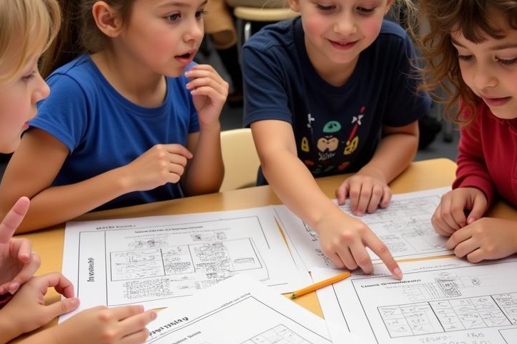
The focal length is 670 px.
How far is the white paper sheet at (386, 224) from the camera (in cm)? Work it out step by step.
Edge pixels: (275, 208), (450, 189)
Physical size across the line of sight ≈ 28.7 cm
Size in the image = √((450 − 275)² + (208 − 189)²) = 176 px
Distance from the camera = focal length × physical size ÷ size in the image = 670 × 28.7 ÷ 176 = 109.3 cm
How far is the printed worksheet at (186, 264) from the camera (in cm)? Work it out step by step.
Edge pixels: (61, 270), (292, 252)
Physical size across the line of sight ≈ 34.4 cm
Size in the image = √((292 − 61)² + (270 − 252)²) = 232 px
Distance from the camera = focal length × physical size ÷ size in the image = 670 × 34.4 ÷ 232 = 99.3 cm
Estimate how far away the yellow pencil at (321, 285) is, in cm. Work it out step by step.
Edge pixels: (288, 298), (349, 273)
Physical size across the line of sight ≈ 8.9 cm
Size in the image = √((349 − 288)² + (298 − 273)²) = 66 px
Distance from the camera = focal length × physical size ÷ size in the image = 670 × 8.9 ÷ 66 = 90.3 cm
